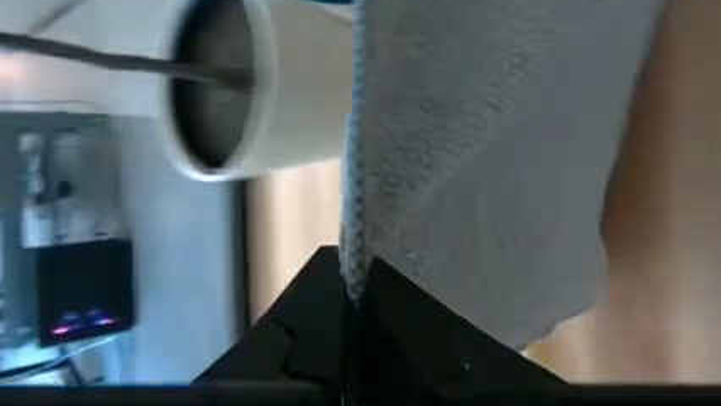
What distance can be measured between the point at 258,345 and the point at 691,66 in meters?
0.288

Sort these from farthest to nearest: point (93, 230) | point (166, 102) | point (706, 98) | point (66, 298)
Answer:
point (93, 230) > point (66, 298) > point (166, 102) > point (706, 98)

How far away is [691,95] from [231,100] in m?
0.254

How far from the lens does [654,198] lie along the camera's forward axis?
11.61 inches

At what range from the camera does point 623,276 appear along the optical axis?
30.8 cm

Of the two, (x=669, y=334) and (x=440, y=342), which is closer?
(x=440, y=342)

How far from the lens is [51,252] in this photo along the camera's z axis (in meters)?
2.664

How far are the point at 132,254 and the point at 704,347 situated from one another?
299.1 cm

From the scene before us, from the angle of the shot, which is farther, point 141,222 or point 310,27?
point 141,222

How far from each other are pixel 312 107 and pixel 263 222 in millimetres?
230

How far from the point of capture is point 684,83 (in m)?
0.282

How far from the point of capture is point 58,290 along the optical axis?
2.684 m

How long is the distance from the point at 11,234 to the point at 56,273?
1.114 ft

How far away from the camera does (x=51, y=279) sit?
2.665 metres

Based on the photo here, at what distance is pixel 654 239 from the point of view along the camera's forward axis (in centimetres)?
29.6

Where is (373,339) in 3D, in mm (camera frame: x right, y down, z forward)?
(2, 20, 82)

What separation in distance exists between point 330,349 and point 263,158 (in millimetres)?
266

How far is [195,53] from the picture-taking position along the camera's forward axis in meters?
0.363

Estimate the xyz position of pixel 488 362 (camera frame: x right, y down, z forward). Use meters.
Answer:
(0.014, 0.018, 0.065)

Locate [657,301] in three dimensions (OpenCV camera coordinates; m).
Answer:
(0.150, 0.050, 0.297)

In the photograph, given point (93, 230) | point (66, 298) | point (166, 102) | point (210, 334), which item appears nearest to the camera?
point (166, 102)

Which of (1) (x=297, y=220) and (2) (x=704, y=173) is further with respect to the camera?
(1) (x=297, y=220)

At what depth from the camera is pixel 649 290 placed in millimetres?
300
